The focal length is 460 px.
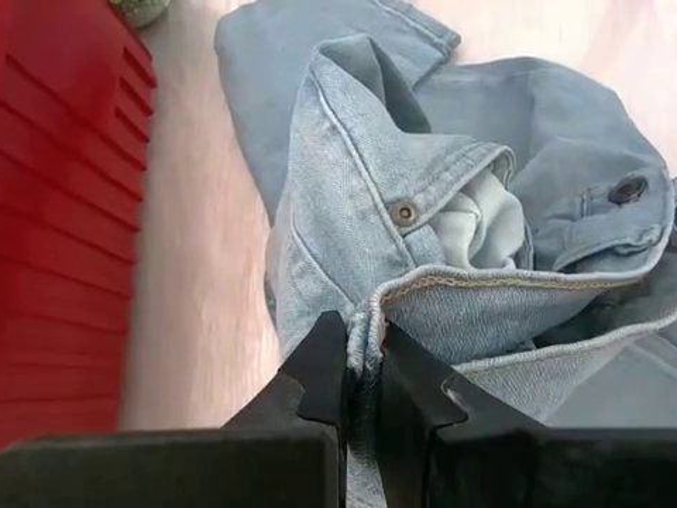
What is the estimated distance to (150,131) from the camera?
1.540 feet

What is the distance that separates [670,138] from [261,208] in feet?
1.156

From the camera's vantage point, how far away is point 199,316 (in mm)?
413

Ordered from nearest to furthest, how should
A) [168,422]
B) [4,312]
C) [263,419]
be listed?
[263,419] → [4,312] → [168,422]

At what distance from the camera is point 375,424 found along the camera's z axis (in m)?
0.088

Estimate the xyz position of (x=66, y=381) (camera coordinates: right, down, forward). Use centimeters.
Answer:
(-19.9, 9.3, 31.9)

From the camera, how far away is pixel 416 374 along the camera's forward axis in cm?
7.4

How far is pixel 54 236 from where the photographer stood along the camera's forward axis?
31.5 centimetres

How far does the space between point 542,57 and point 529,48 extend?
0.015 m

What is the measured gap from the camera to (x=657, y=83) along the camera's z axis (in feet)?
1.314

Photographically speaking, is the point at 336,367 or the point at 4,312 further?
the point at 4,312

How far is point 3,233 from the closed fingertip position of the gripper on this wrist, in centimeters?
26.6

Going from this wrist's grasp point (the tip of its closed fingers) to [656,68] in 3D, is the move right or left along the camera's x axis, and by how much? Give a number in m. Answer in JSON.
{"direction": "right", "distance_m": 0.268}

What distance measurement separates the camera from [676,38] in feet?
1.339

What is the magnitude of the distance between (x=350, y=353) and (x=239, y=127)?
1.301 feet

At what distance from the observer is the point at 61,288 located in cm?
31.9

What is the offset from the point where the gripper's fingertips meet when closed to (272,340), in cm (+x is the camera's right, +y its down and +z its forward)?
(-6.2, 5.6, 28.8)

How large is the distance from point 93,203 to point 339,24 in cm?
28.7

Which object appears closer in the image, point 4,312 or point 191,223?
point 4,312

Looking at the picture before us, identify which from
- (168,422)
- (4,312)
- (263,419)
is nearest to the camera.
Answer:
(263,419)

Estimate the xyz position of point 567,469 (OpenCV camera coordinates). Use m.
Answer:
(0.018, 0.017, 0.036)

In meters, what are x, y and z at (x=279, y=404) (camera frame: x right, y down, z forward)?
(-0.008, 0.021, 0.064)

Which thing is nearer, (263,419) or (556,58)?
(263,419)

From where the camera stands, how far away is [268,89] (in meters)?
0.440

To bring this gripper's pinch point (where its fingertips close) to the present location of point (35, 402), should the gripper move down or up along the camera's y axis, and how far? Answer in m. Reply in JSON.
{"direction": "down", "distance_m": 0.079}

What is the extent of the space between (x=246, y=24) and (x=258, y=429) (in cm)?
50.8

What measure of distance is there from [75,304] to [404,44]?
0.362m
